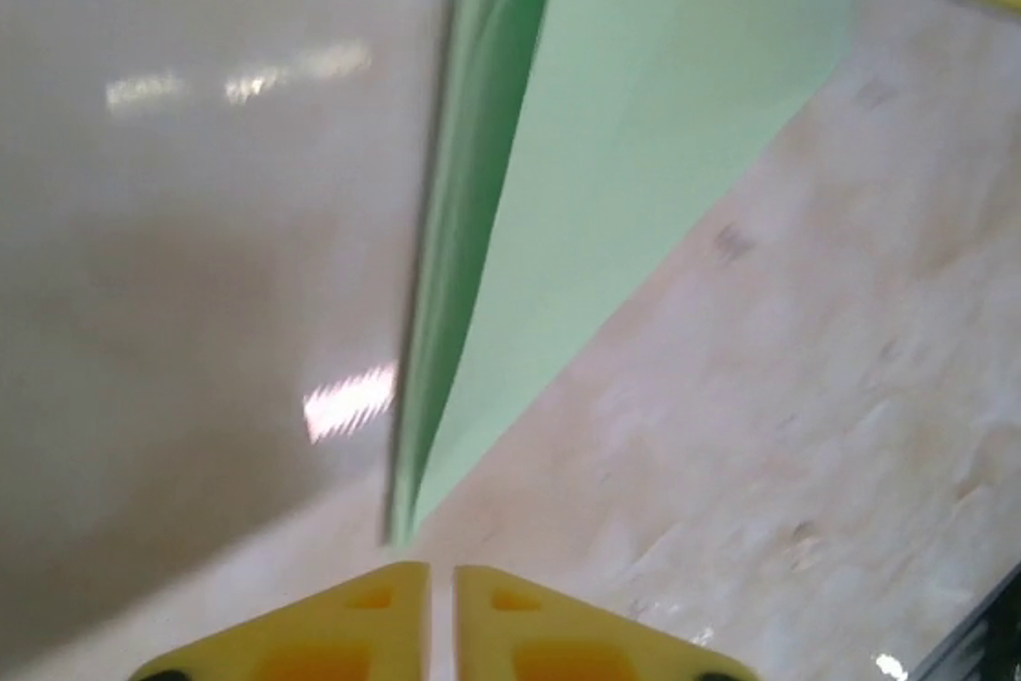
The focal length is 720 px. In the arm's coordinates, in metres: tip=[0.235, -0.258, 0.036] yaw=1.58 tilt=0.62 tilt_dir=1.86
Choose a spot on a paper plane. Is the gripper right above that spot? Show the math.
Paper plane: at (597, 165)
Spot straight below the gripper: (356, 516)
Error right in the picture ≈ 0.045 m
Error up in the picture ≈ 0.053 m
Picture right, in the arm's axes = (cos(yaw), sin(yaw)) = (cos(1.58), sin(1.58)) = (-0.009, 1.000)
Picture up, in the arm's axes = (-sin(yaw), cos(yaw)) = (-1.000, -0.009)
Move = error right × picture right + error up × picture up = 0.045 × (-0.009, 1.000) + 0.053 × (-1.000, -0.009) = (-0.053, 0.045) m
Goal = tip + move = (0.235, -0.258) + (-0.053, 0.045) = (0.182, -0.213) m
Length of the move = √((-0.053)² + 0.045²) = 0.070 m
Lined up (within 0.02 m)? 0.070 ≥ 0.02, so no
